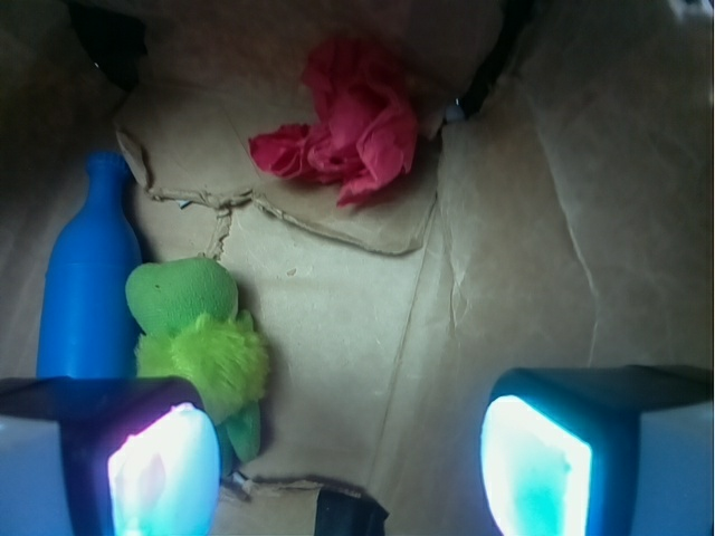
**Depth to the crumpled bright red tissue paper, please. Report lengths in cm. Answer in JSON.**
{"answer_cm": 12.5}

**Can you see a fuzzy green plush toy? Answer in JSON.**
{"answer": true}

